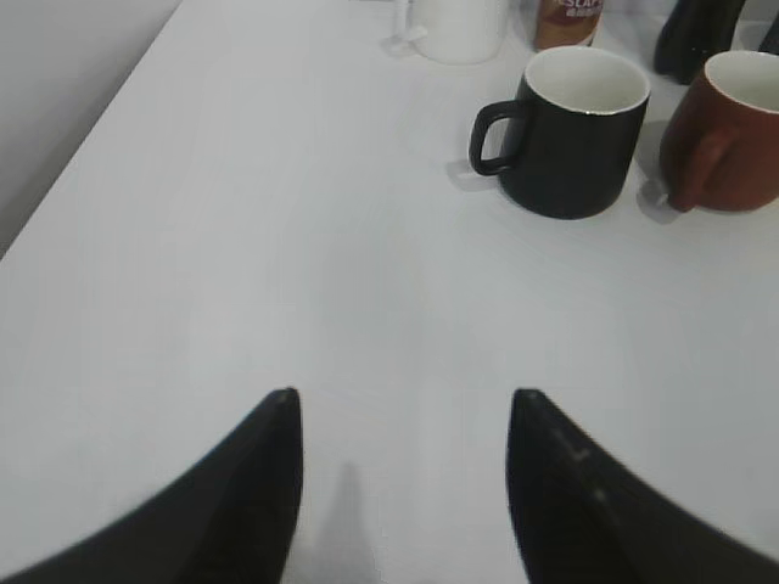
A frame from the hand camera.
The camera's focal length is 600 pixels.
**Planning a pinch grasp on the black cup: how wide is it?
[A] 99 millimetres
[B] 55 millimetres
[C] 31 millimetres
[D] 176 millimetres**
A

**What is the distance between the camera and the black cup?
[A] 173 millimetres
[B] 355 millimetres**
B

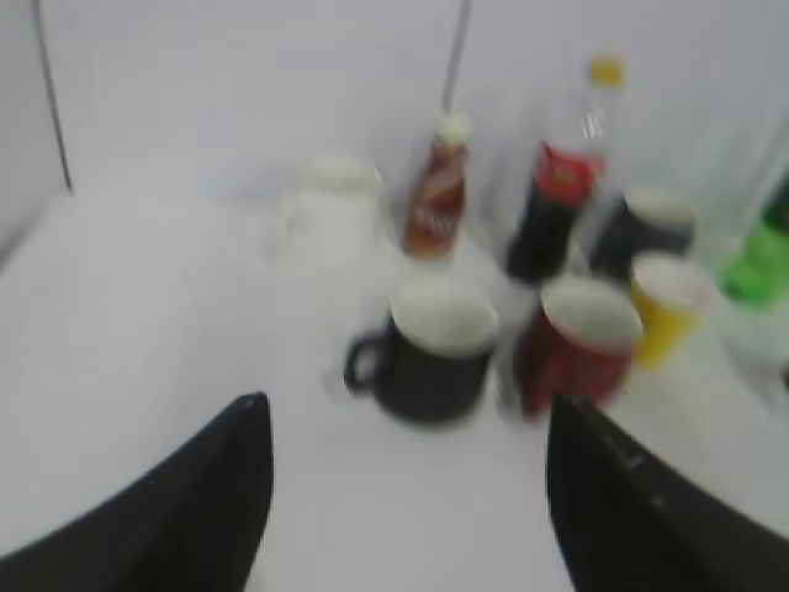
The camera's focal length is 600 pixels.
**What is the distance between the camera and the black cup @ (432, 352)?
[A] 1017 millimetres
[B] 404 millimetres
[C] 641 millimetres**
B

